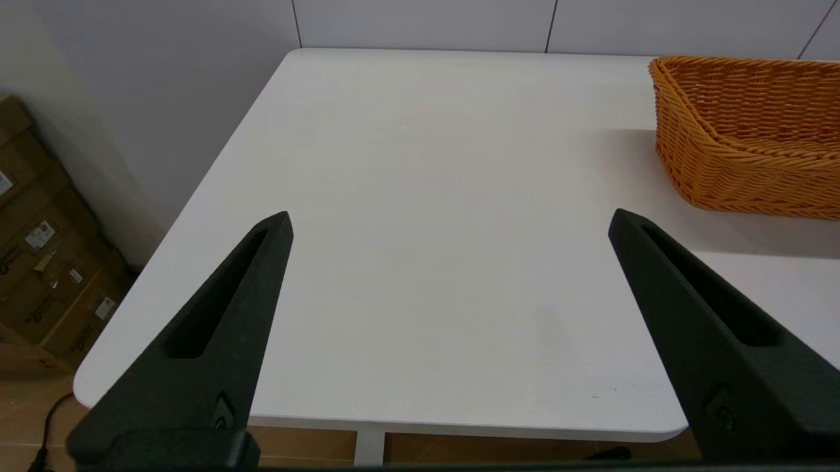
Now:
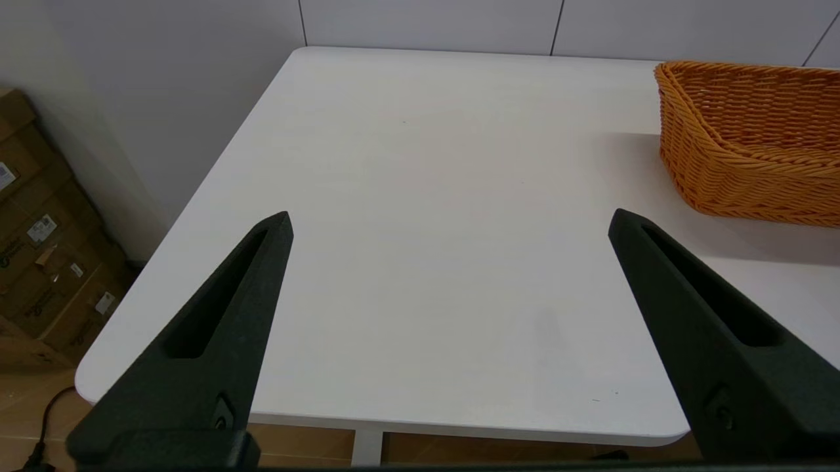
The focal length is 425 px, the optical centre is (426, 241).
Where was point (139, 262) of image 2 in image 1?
[138, 266]
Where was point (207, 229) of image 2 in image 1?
[204, 232]
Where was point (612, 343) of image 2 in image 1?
[611, 339]
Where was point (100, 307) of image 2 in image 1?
[99, 312]
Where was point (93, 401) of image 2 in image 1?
[92, 404]
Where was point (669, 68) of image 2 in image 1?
[664, 63]
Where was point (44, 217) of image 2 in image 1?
[42, 224]
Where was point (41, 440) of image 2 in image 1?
[43, 447]
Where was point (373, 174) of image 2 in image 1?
[370, 174]
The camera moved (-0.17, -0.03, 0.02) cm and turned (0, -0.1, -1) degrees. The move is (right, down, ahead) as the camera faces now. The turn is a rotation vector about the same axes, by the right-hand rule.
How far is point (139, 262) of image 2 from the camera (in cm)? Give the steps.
Same point in image 1: (138, 266)
Lens distortion: small
With the camera's turn undone = (138, 266) rotated by (0, 0.1, 1) degrees = (139, 261)
Parallax in y = 261 − 262 = -1 px, too small to triangulate
Estimated depth ≈ 119.6 cm
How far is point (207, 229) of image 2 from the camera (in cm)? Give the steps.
Same point in image 1: (204, 232)
Lens distortion: small
With the camera's turn undone = (204, 232) rotated by (0, 0.1, 1) degrees = (205, 228)
Parallax in x = 205 − 207 = -2 px, too small to triangulate
Estimated depth ≈ 37.5 cm
